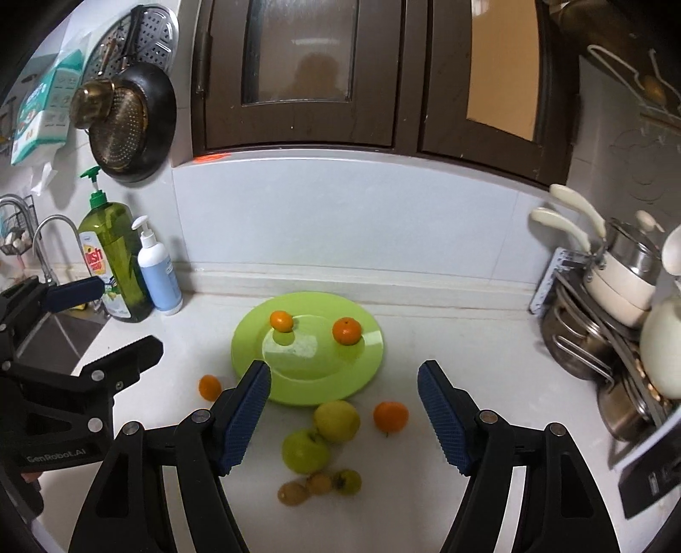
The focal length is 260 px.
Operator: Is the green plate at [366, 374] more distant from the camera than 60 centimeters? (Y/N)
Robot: N.
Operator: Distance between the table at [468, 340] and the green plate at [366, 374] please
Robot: Roughly 20.3 centimeters.
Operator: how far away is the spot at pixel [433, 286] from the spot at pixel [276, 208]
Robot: Roughly 30.0 centimeters.
